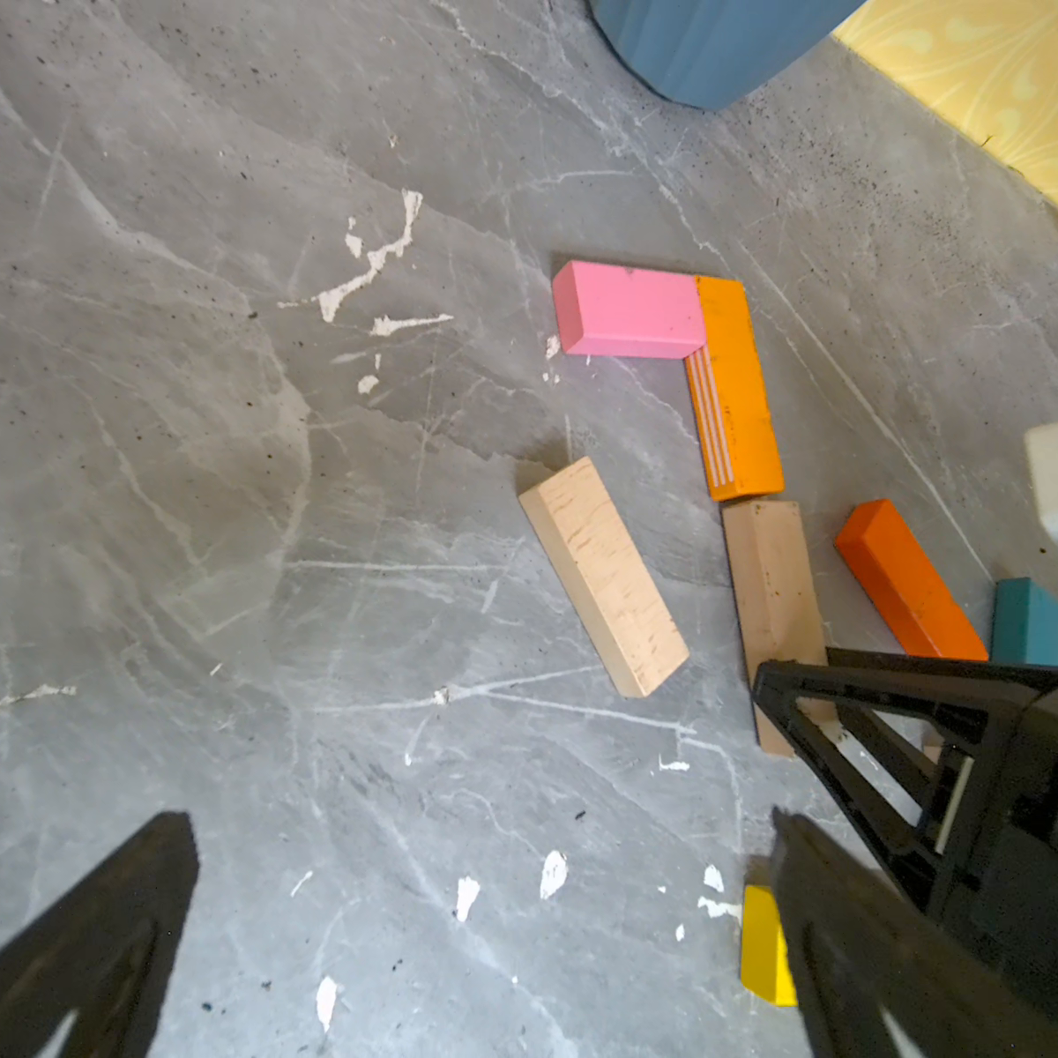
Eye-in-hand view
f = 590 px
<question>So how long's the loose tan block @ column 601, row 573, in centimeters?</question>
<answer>7.5 cm</answer>
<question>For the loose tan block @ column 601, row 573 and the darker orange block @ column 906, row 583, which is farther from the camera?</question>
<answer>the darker orange block</answer>
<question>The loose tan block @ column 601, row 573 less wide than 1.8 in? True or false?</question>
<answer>true</answer>
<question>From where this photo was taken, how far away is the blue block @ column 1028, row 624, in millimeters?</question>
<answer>293 mm</answer>
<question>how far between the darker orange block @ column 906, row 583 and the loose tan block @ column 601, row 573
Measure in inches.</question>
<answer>6.4 in</answer>
